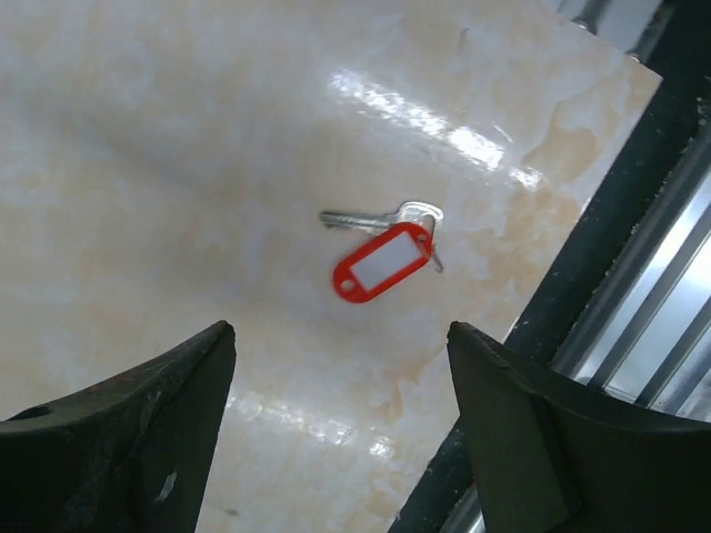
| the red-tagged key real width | 0.9 in |
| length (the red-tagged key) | 1.9 in |
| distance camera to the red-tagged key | 7.7 in |
